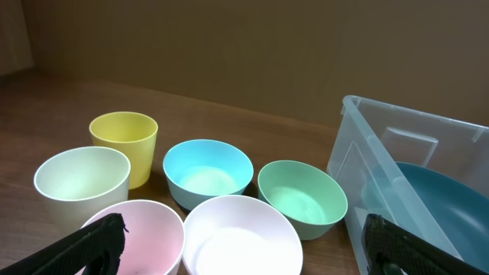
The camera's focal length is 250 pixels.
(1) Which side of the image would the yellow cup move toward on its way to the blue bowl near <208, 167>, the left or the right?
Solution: right
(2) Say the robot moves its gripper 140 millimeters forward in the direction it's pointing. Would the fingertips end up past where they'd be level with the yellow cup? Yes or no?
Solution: no
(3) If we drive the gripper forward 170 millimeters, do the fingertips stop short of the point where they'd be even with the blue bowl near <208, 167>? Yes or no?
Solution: yes
